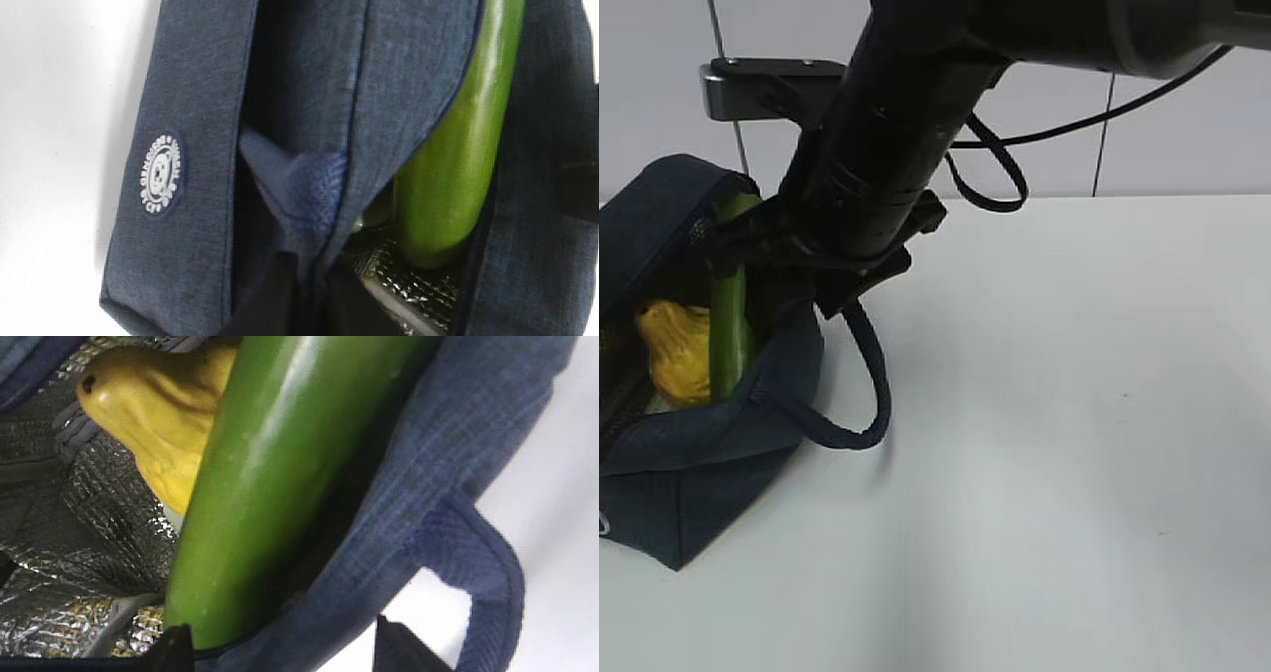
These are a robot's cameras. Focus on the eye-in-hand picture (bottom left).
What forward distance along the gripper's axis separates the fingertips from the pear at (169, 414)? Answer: About 5.9 centimeters along the axis.
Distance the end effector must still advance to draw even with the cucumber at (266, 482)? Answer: 2.9 centimeters forward.
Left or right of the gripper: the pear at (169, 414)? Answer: Left!
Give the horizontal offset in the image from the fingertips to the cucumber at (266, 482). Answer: It's 0.4 centimeters to the left.
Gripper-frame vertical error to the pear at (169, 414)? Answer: Target offset 4.9 centimeters up.
